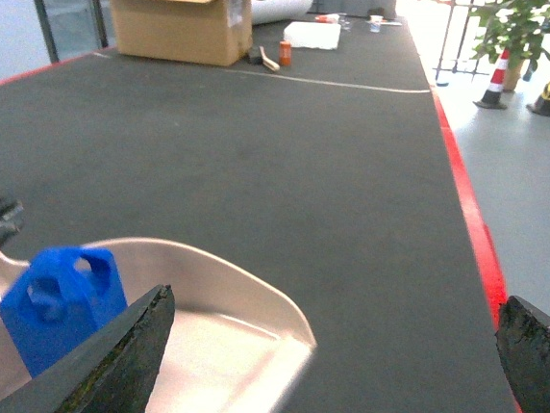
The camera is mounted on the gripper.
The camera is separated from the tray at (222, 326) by 27.4 centimetres.
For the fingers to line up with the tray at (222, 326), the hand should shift 6.5 centimetres to the left.
